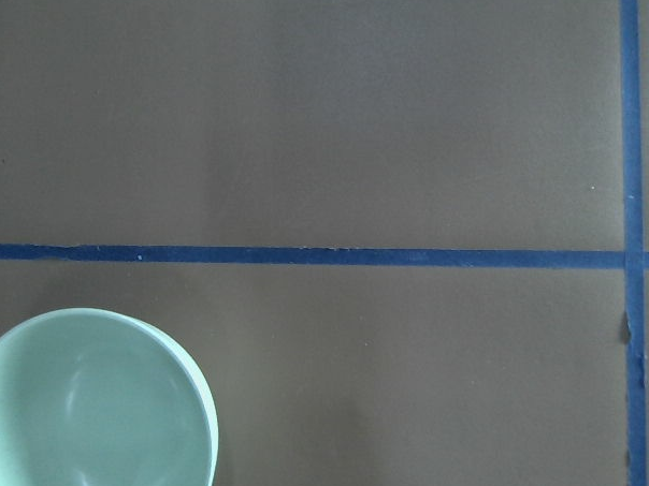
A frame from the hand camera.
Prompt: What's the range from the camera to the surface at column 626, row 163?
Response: 0.287 metres.

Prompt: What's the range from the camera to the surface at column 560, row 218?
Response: 0.288 metres.

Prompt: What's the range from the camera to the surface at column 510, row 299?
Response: 0.288 metres.

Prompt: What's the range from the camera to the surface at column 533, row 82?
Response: 0.293 metres.

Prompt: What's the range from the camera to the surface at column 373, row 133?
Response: 0.298 metres.

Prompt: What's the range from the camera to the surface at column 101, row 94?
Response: 0.312 metres.

